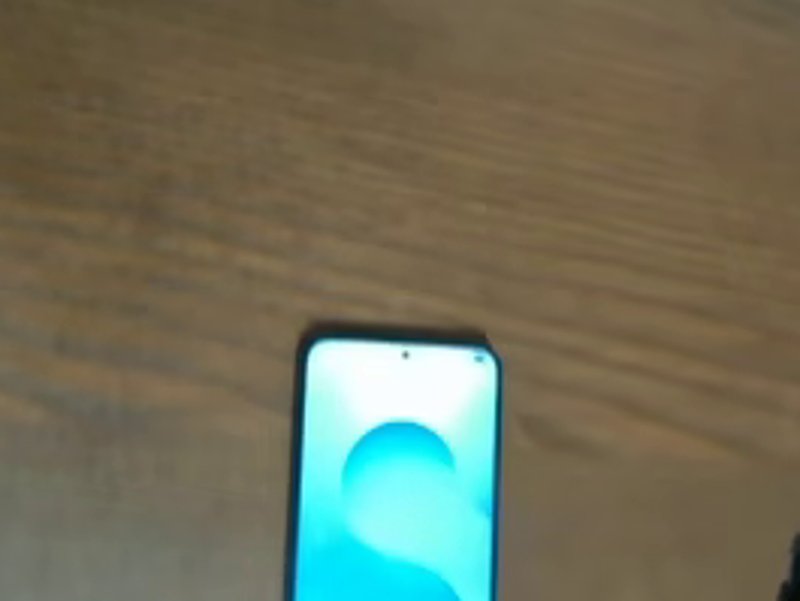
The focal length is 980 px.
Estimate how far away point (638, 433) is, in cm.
38.2
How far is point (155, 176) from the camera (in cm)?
33.2
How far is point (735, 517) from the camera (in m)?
0.39
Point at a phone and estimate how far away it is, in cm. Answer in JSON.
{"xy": [396, 388], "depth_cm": 34.3}
